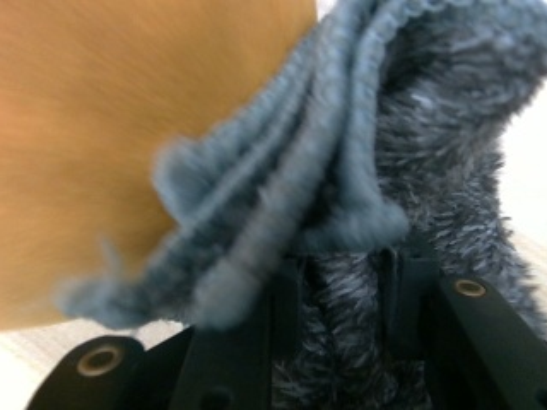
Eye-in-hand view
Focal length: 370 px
The straight-line distance between the fuzzy grey knit sock at <417, 146> and the surface at <269, 308> is 5 cm.
Along the camera's viewing axis, the fuzzy grey knit sock at <417, 146> is 8 cm out.
In this image, the depth of the surface at <269, 308> is roughly 7 cm.
The z-distance from the camera to the surface at <361, 28> is 8 cm.
